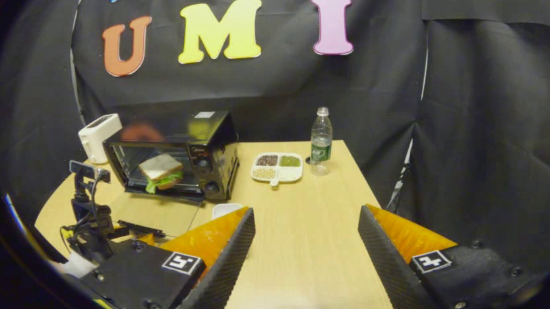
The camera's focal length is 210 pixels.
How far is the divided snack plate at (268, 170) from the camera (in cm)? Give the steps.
Physical span ≈ 15.8 cm
Opposite edges: (251, 168), (302, 170)
Span in pixels = √((302 − 251)² + (170 − 168)²) = 51 px
Depth = focal length × physical span ÷ span in pixels = 210 × 15.8 ÷ 51 = 65.1 cm
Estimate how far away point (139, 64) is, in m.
0.68
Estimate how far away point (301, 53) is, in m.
0.75
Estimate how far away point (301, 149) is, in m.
0.78
